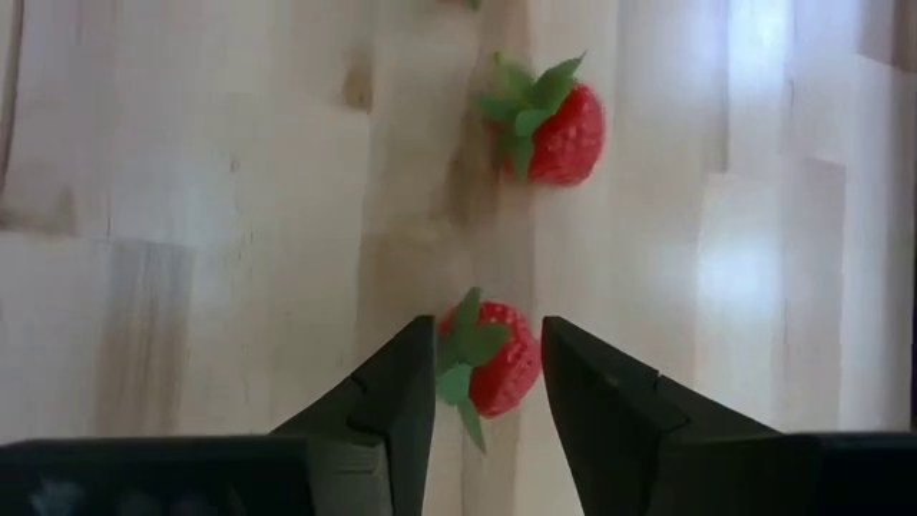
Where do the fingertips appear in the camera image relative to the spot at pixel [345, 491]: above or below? above
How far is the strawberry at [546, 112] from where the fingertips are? around 6.2 cm
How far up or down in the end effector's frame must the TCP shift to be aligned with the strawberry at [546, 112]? up 4.8 cm
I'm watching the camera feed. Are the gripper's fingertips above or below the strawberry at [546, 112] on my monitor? below
